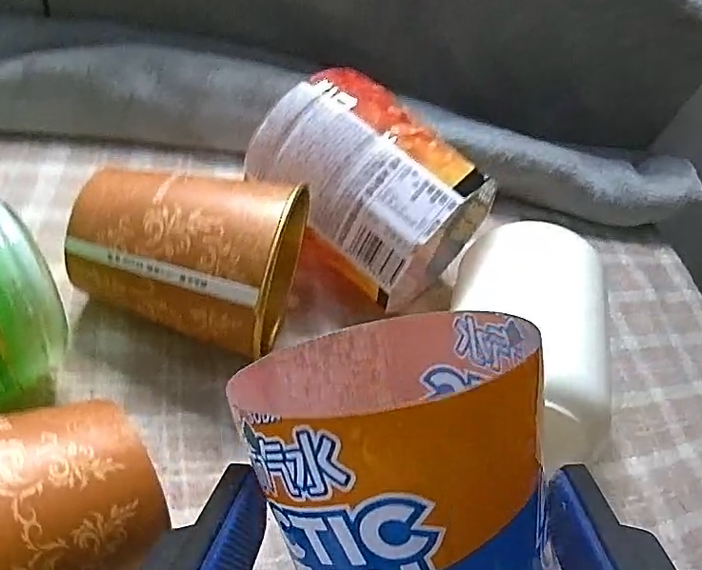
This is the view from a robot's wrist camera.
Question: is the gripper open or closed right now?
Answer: open, with its fingers apart

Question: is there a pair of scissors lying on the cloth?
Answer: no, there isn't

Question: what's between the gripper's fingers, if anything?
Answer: an orange and blue printed label or sleeve

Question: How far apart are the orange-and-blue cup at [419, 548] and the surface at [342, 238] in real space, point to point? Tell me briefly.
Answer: Estimated: 17 cm.

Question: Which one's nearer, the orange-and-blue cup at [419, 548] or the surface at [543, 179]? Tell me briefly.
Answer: The orange-and-blue cup at [419, 548] is closer.

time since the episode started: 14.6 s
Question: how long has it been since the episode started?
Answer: it's been 14.6 seconds since the episode started.

